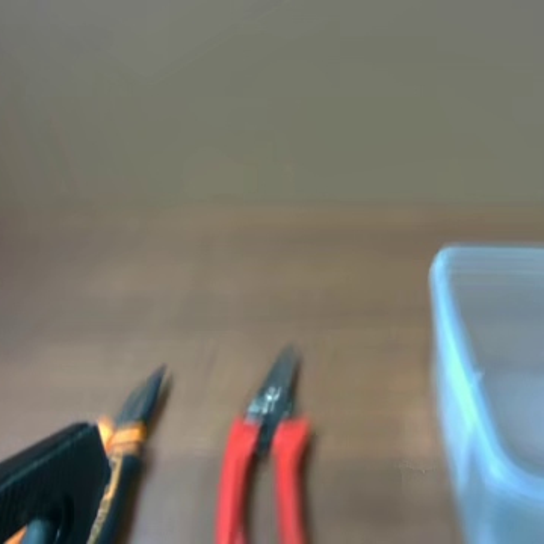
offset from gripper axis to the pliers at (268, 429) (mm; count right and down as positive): -47, 158
